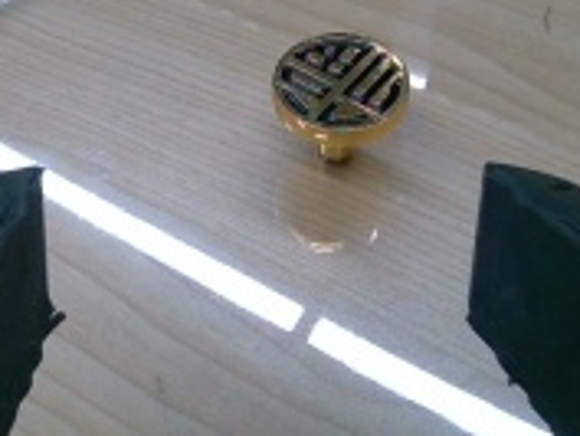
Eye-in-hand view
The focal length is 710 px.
lens-to-spot at pixel (411, 286) distance: 17.5 cm
the spot at pixel (525, 155) vs the spot at pixel (155, 395) nearer camera: The spot at pixel (155, 395)
the spot at pixel (411, 286) to the spot at pixel (525, 155) straight line: 5.2 cm
measured depth of the spot at pixel (561, 168): 19.4 cm
the spot at pixel (430, 290) z distance from camera: 17.4 cm
depth to the spot at pixel (339, 257): 17.9 cm
